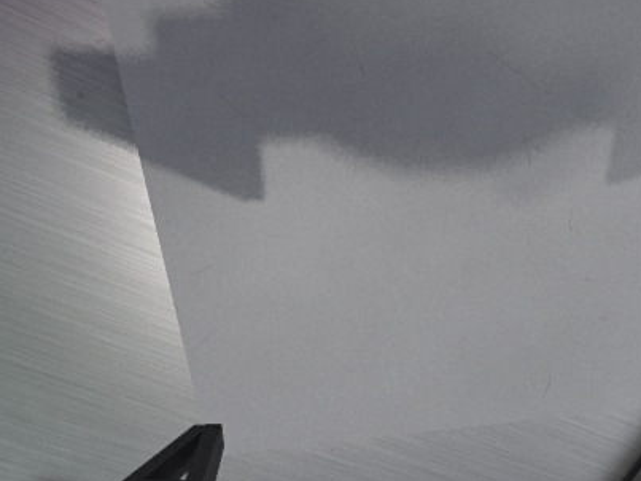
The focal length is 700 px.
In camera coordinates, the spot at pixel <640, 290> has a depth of 14.5 cm.
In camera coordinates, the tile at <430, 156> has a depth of 13.2 cm.
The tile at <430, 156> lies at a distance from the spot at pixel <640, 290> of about 5.6 cm.
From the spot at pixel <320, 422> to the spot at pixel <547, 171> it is 7.5 cm.
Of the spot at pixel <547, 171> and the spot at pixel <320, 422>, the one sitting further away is the spot at pixel <320, 422>.
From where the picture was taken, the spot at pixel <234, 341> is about 15.1 cm away.
